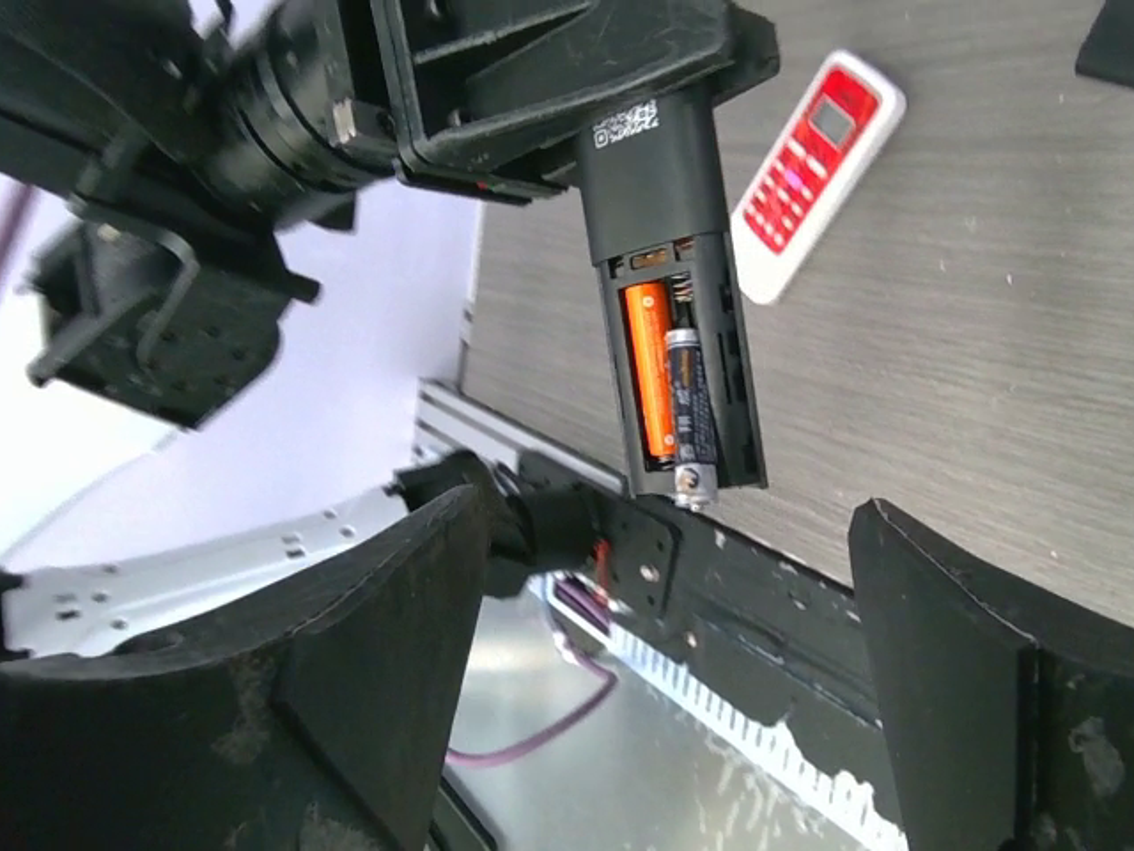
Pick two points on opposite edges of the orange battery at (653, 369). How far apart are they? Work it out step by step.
True size ≈ 4.3 cm
Edge pixels: (645, 284), (662, 459)
Size in pixels = √((662 − 645)² + (459 − 284)²) = 176 px
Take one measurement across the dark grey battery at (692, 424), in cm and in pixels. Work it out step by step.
True size ≈ 4.4 cm
Edge pixels: (688, 328), (697, 508)
Size in pixels = √((697 − 688)² + (508 − 328)²) = 180 px
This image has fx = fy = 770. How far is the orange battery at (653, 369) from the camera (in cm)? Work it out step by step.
Distance = focal length × true size ÷ size in pixels = 770 × 4.3 ÷ 176 = 18.8 cm
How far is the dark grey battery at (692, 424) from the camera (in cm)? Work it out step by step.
Distance = focal length × true size ÷ size in pixels = 770 × 4.4 ÷ 180 = 18.8 cm
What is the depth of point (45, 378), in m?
0.265
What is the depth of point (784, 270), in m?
0.429
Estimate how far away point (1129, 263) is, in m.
0.311
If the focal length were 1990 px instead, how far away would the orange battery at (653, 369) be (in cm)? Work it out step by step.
Distance = focal length × true size ÷ size in pixels = 1990 × 4.3 ÷ 176 = 48.6 cm
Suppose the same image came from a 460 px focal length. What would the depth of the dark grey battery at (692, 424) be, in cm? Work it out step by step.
Distance = focal length × true size ÷ size in pixels = 460 × 4.4 ÷ 180 = 11.2 cm
